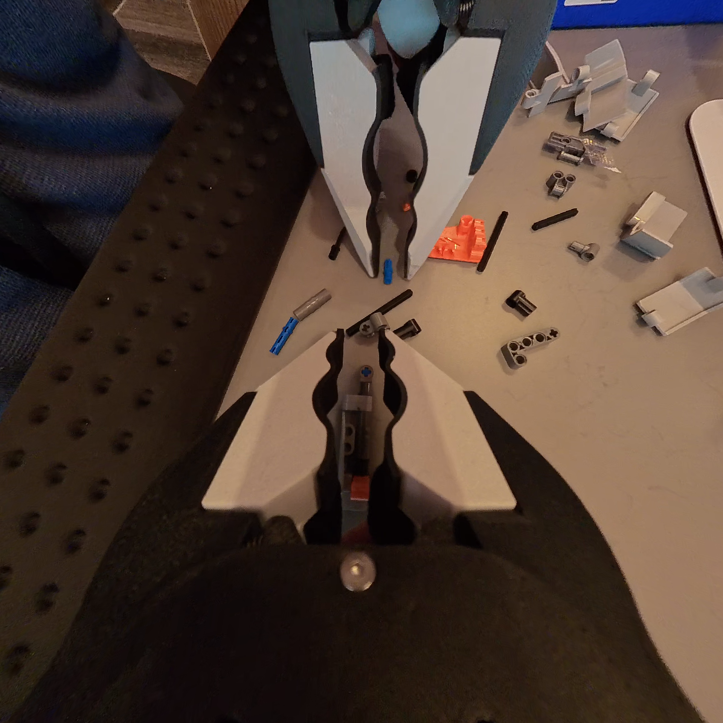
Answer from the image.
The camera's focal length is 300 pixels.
whether the pin at (x=387, y=271) is farther from the viewer than the spot at (x=332, y=542)
1: Yes 2: No
1
whether the spot at (x=570, y=417) is farther from the viewer than the spot at (x=602, y=215)
1: No 2: Yes
1
whether the orange plate at (x=461, y=242) is farther from the viewer than the spot at (x=291, y=507)
1: Yes 2: No
1
How far away from the viewer does the black axle at (x=395, y=303) sit?
1: 18 cm 2: 40 cm 3: 27 cm 4: 12 cm
1
